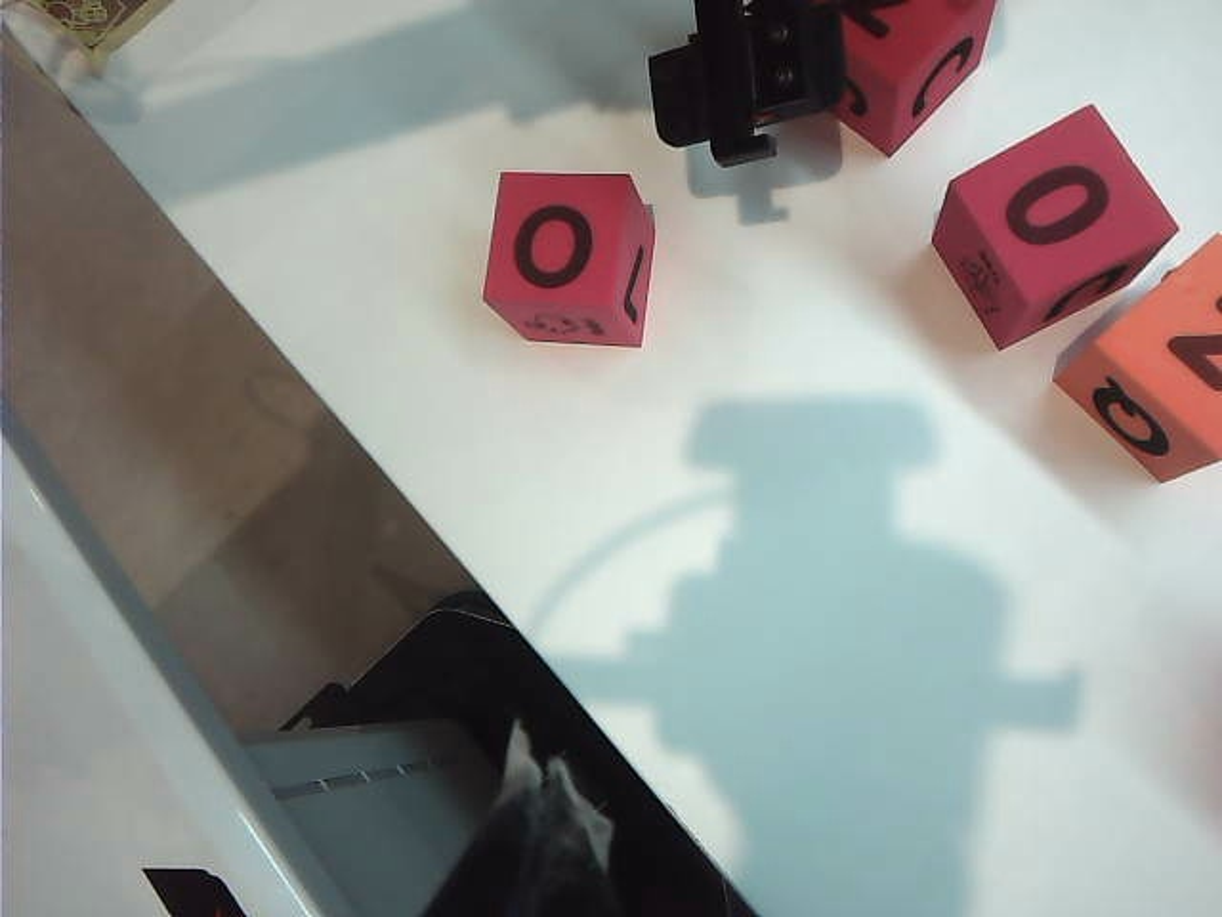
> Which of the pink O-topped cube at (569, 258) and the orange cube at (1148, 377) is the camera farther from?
pink O-topped cube
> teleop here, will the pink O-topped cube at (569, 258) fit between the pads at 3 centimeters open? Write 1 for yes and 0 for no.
0
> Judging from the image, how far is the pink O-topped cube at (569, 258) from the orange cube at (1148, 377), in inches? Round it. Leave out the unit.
8
